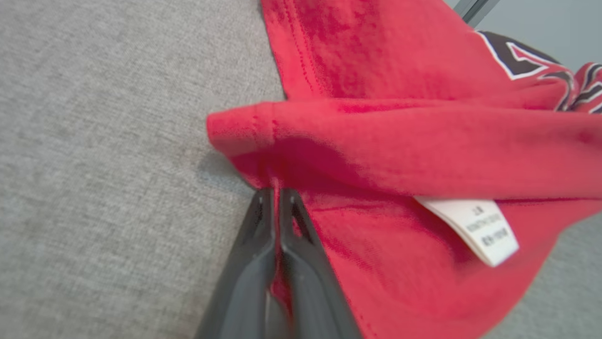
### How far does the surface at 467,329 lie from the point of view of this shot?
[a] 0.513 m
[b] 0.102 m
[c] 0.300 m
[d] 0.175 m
[b]

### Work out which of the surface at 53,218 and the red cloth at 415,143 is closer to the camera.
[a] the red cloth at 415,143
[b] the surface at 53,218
[b]

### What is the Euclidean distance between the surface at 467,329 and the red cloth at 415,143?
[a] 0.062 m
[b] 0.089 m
[a]

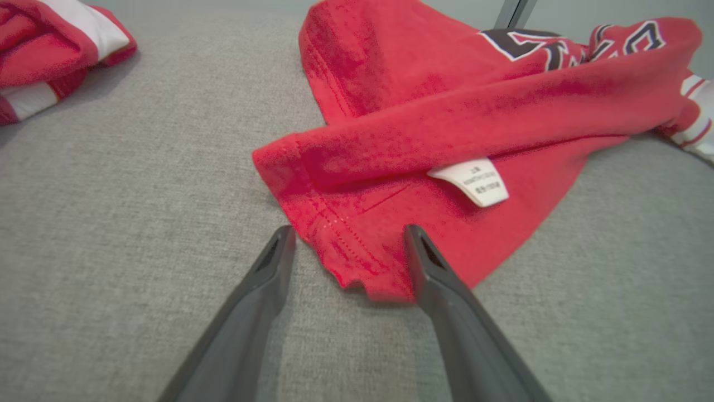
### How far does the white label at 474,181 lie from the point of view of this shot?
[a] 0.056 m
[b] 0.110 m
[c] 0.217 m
[b]

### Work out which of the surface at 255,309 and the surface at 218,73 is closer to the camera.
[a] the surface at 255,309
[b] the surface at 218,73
[a]

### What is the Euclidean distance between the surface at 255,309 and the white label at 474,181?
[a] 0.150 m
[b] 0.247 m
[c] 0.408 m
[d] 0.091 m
[d]

